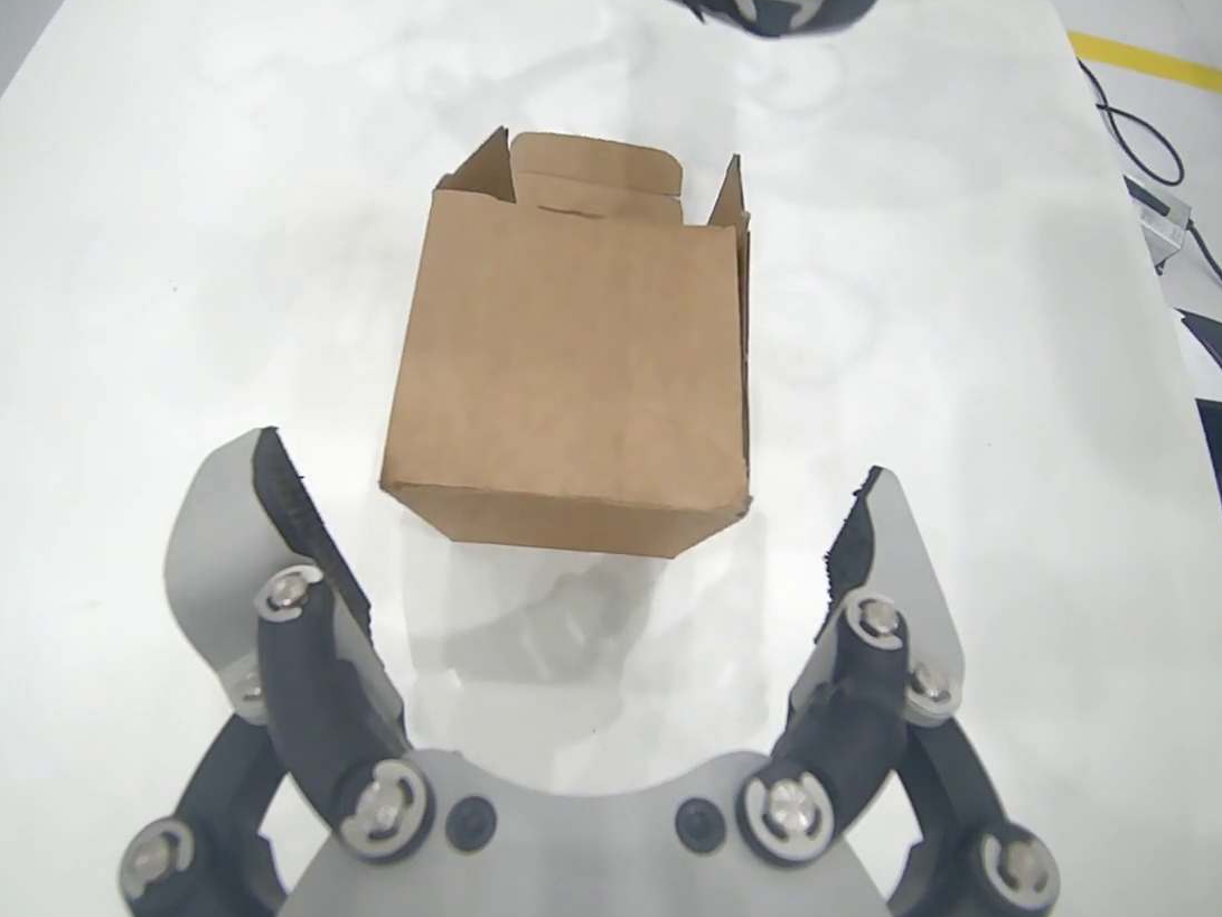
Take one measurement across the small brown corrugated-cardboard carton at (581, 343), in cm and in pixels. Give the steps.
Physical size: about 8.1 cm
Endpoints: (407, 328), (748, 359)
Apparent size = sqrt((748 - 407)^2 + (359 - 328)^2) = 342 px
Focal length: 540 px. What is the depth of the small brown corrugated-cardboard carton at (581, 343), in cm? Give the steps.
Distance = focal length * physical size / apparent size = 540 * 8.1 / 342 = 12.8 cm
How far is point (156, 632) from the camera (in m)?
0.171
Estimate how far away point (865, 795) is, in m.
0.062
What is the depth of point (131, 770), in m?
0.158
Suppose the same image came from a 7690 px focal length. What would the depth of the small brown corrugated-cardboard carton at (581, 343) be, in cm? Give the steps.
Distance = focal length * physical size / apparent size = 7690 * 8.1 / 342 = 182.1 cm
